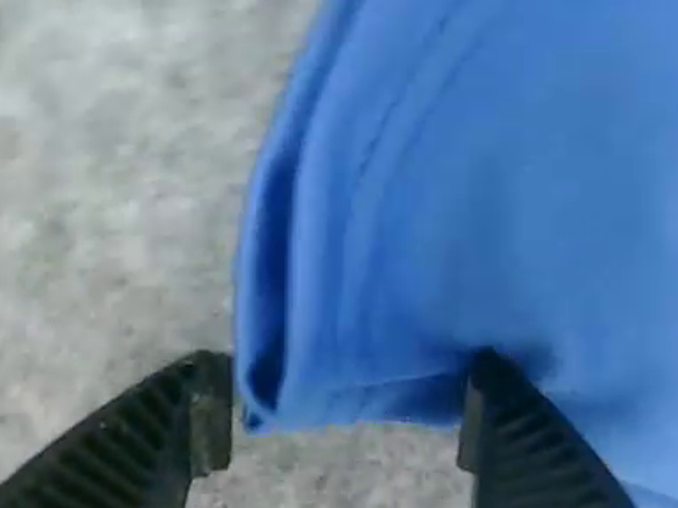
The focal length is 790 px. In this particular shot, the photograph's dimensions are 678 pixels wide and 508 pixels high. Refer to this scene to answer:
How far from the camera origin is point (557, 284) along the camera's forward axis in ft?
0.467

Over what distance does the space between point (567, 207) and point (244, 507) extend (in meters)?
0.077

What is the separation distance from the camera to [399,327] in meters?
0.138

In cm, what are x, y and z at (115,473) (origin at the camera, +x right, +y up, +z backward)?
(-2.8, -2.8, -10.0)

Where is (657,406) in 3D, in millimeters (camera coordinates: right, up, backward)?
(60, -29, -155)

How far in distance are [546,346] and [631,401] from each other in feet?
0.074

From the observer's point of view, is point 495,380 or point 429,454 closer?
point 495,380

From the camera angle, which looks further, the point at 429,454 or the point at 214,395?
the point at 429,454

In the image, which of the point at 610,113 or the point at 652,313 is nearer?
the point at 610,113

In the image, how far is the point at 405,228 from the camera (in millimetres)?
132

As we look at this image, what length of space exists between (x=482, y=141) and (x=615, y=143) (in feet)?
0.069

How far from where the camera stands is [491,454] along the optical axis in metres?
0.107

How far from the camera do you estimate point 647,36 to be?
0.410 feet

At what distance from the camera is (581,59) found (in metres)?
0.125

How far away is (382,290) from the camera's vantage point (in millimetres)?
135

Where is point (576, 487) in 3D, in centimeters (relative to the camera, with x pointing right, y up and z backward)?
(2.9, -2.8, -9.9)

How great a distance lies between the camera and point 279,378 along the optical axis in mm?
133

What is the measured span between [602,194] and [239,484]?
0.080 metres

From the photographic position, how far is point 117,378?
0.479 ft
